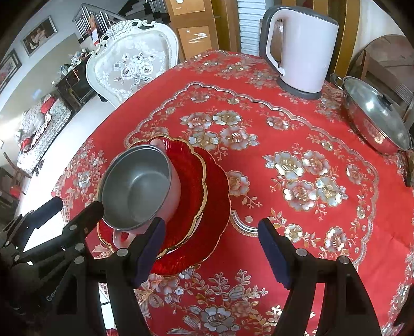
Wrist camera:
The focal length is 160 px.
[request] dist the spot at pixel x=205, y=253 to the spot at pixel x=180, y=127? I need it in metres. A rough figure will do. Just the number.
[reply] 0.26
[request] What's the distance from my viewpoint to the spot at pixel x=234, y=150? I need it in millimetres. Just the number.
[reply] 287
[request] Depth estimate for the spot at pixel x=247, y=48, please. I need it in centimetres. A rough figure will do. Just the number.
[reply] 83
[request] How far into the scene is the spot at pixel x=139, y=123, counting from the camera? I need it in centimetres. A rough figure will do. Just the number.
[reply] 37
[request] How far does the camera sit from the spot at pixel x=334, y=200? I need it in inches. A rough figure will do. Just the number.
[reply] 8
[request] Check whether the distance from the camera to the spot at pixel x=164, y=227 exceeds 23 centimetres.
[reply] no
